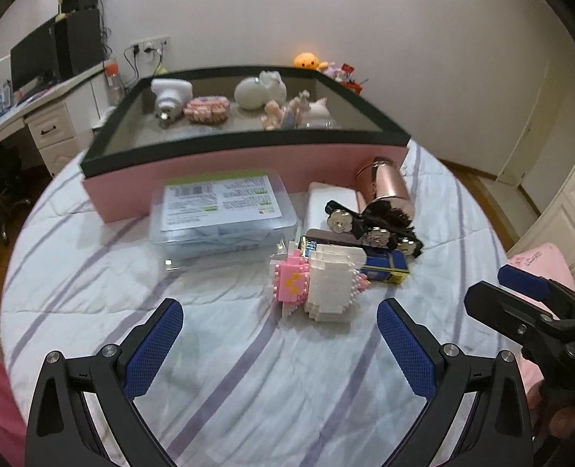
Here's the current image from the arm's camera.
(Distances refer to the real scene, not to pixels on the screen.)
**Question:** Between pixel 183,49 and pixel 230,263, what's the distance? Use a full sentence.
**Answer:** The distance separating pixel 183,49 and pixel 230,263 is roughly 137.6 cm.

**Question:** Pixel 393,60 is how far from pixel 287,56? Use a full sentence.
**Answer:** The vector from pixel 287,56 to pixel 393,60 has a length of 69.9 cm.

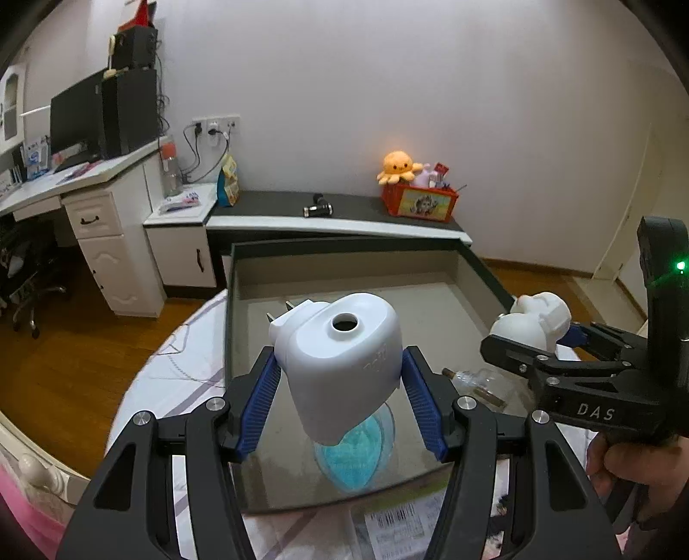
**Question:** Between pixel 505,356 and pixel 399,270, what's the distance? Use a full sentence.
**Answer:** The distance separating pixel 505,356 and pixel 399,270 is roughly 19.8 cm.

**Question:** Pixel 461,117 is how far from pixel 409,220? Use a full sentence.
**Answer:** The vector from pixel 409,220 to pixel 461,117 has a length of 64.9 cm.

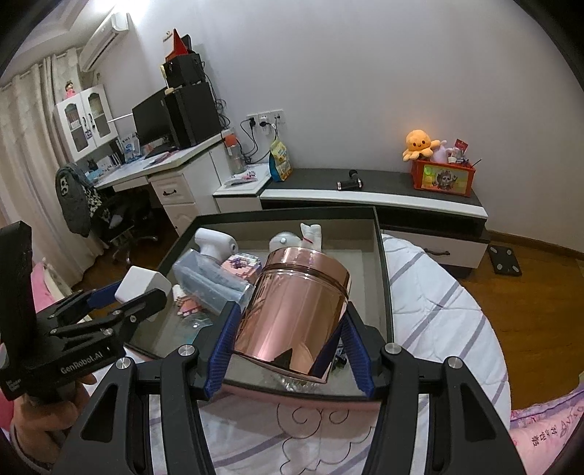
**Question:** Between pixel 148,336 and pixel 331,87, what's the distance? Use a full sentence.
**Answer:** The distance separating pixel 148,336 and pixel 331,87 is roughly 128.4 cm.

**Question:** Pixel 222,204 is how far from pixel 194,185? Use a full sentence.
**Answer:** The vector from pixel 194,185 to pixel 222,204 has a length of 21.8 cm.

